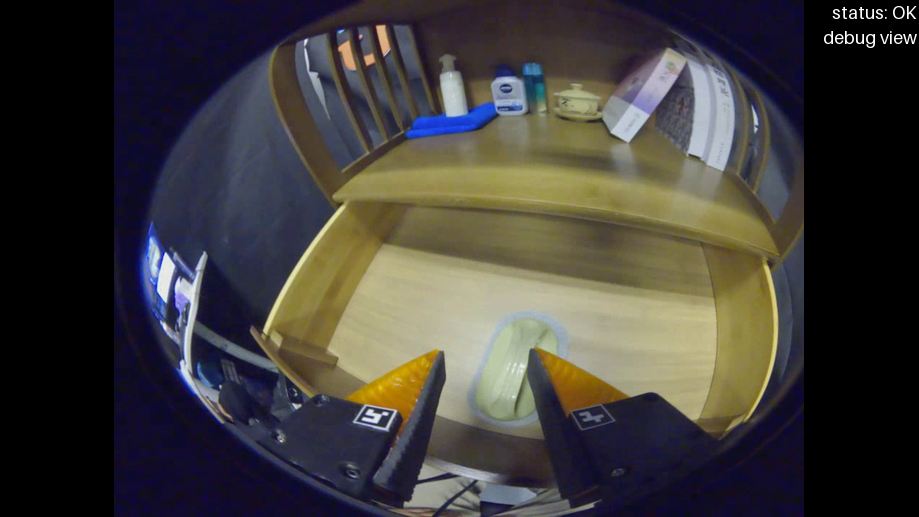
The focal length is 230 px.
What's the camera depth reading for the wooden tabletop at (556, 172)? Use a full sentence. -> The distance from the camera to the wooden tabletop at (556, 172) is 182 mm.
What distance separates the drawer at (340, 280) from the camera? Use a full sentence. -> Seen from the camera, the drawer at (340, 280) lies at a depth of 299 mm.
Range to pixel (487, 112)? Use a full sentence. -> Pixel (487, 112) has a depth from the camera of 338 mm.
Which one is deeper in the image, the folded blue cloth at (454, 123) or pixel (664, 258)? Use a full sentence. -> Comparing pixel (664, 258) with the folded blue cloth at (454, 123), the object at greater depth is the folded blue cloth at (454, 123).
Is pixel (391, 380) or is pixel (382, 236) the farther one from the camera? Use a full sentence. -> When pixel (391, 380) and pixel (382, 236) are compared by camera distance, the farther is pixel (382, 236).
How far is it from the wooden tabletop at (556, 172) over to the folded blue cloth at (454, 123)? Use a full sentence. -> The direct distance between the wooden tabletop at (556, 172) and the folded blue cloth at (454, 123) works out to 232 mm.
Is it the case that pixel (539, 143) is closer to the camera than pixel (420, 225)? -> Yes.
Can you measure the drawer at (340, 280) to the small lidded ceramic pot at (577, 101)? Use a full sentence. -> The vector from the drawer at (340, 280) to the small lidded ceramic pot at (577, 101) has a length of 476 mm.
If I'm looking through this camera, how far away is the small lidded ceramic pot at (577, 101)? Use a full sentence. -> From the lens, the small lidded ceramic pot at (577, 101) is about 243 mm away.
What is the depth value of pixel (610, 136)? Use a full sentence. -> The distance between the lens and pixel (610, 136) is 227 mm.
